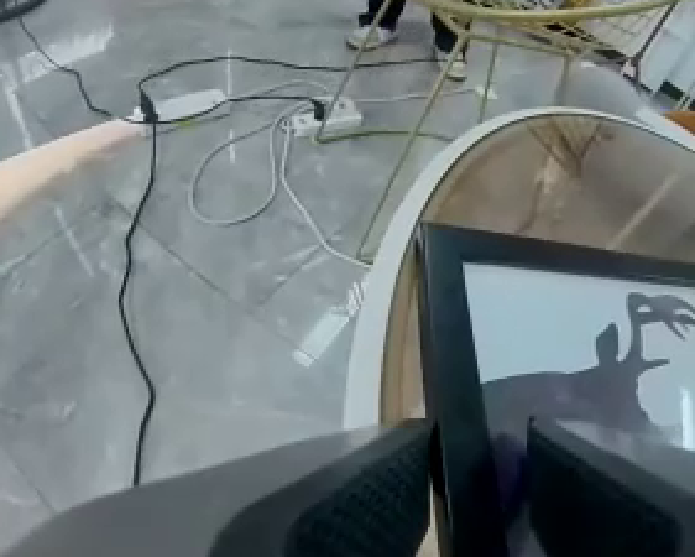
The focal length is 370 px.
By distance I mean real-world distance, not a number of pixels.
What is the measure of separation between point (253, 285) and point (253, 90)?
633 millimetres

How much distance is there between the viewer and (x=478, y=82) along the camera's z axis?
125.0 cm

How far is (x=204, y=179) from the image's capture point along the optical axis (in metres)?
0.789

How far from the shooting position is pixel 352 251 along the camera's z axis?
725mm

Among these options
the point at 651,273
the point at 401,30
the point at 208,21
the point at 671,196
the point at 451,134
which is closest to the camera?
the point at 651,273

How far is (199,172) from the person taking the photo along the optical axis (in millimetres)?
800

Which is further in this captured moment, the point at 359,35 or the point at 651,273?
the point at 359,35

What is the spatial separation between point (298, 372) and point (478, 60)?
148.8cm

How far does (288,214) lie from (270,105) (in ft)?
1.303

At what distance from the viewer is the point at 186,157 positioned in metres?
0.822

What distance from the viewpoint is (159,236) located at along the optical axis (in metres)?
0.701

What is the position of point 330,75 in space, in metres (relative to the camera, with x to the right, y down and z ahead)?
(-0.083, -0.629, 1.105)

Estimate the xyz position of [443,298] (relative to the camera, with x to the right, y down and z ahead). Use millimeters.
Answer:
(30, 7, 115)

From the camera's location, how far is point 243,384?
57.5 cm

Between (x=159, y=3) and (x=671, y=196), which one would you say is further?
(x=159, y=3)

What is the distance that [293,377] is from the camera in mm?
587

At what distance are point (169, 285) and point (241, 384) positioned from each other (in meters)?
0.213

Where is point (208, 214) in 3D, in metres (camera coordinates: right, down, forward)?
(-0.271, -0.118, 0.741)

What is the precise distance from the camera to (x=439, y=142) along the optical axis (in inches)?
38.40

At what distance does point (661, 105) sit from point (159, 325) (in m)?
2.763

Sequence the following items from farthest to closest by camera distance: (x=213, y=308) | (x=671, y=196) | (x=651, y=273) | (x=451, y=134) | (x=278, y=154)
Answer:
(x=451, y=134) > (x=278, y=154) > (x=213, y=308) > (x=671, y=196) > (x=651, y=273)

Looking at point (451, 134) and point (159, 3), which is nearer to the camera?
point (451, 134)

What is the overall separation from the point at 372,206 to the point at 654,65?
241.9 cm
